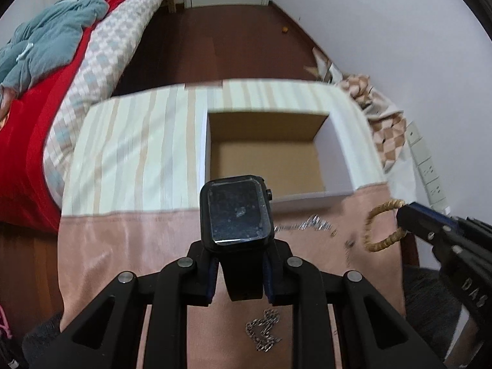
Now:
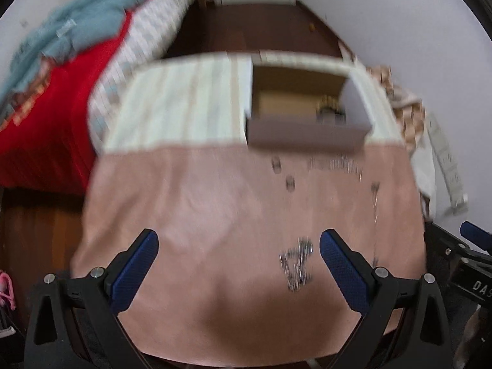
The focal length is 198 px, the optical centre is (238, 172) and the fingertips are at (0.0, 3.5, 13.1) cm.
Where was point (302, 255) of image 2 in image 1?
[269, 324]
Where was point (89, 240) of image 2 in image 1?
[67, 308]
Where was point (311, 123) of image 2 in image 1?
[280, 197]
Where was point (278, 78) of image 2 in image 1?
[241, 122]
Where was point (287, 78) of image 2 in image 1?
[251, 121]
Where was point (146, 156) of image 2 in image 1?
[102, 222]
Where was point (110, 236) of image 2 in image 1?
[85, 305]
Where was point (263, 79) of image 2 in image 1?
[222, 124]
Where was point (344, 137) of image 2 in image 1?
[318, 202]
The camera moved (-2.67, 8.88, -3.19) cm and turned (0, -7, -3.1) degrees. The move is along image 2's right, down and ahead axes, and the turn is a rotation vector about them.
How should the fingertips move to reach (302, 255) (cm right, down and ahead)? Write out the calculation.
In image 1: (269, 324)
Lens distortion: too large to triangulate
Depth ~ 22.1 cm
Right of the camera ~ 8.0 cm
Down from the camera ~ 10.3 cm
Offset = (right, down, depth) - fingertips = (8.0, 10.3, 22.1) - (0.0, 3.5, 13.1) = (8.0, 6.8, 9.0) cm
Between the fingers? no
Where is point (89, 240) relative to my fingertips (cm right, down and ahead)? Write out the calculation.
In image 1: (67, 308)
Lens distortion: too large to triangulate
Depth ~ 21.6 cm
Right of the camera ~ -21.7 cm
Down from the camera ~ 9.9 cm
Offset = (right, down, depth) - fingertips = (-21.7, 9.9, 21.6) - (0.0, 3.5, 13.1) = (-21.7, 6.4, 8.5) cm
Between the fingers? no
